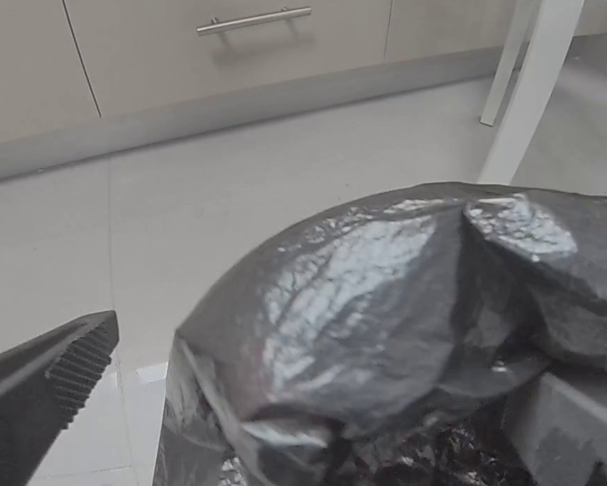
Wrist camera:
> Let me know the depth of the spot at 152,46. (Unit: cm)
38.4 cm
> Estimate the real-world distance between the spot at 152,46 and the spot at 448,78. (Unit: cm)
62.0 cm
> How far is the spot at 42,217 away from the spot at 271,223 in cm?
34.7 cm
> If I drew a straight line from the spot at 52,169 to the spot at 52,55, how long would it be in cm?
24.6 cm
> Guess how far the spot at 52,55 is from the lens. (Unit: cm)
33.9 cm
> Tell me how far into the scene the spot at 42,217 sits, measured from the camera. (Unit: cm)
47.1 cm
> Which is the closer of the two, the spot at 81,369 or the spot at 271,223?
The spot at 81,369
